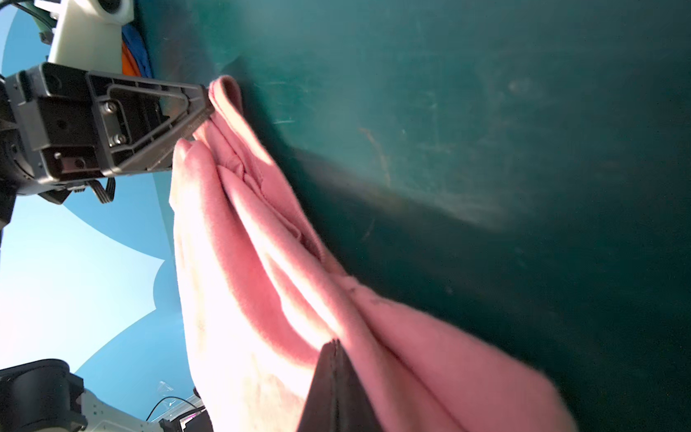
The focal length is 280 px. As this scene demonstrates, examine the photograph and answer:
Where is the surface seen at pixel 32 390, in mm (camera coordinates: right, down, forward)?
(-363, 189, 310)

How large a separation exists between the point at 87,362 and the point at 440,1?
3.179ft

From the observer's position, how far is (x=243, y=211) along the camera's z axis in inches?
4.98

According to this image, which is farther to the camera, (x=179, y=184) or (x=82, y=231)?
(x=82, y=231)

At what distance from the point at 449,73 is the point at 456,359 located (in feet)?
0.23

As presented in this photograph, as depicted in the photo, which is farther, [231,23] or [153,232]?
[153,232]

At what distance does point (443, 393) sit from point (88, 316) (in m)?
0.86

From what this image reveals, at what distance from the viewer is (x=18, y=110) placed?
0.14 meters

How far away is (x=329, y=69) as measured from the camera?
9.7 centimetres

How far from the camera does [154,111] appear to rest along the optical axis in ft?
0.58

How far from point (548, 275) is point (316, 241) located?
0.260ft

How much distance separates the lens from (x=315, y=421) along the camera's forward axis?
64 mm

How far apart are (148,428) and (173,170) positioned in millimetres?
537

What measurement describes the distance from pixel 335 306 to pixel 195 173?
10.4cm

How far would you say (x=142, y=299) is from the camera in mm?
688

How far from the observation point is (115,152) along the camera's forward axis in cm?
16.7

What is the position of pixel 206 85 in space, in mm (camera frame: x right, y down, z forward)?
(-104, -91, 196)

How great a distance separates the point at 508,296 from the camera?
73 millimetres

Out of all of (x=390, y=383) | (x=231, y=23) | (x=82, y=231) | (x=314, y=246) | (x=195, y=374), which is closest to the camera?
(x=390, y=383)

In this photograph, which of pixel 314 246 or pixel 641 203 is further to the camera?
pixel 314 246

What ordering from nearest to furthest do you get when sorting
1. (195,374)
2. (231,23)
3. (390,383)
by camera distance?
(390,383), (231,23), (195,374)

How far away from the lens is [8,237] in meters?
0.50

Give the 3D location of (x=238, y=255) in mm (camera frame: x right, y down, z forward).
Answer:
(-50, 17, 127)
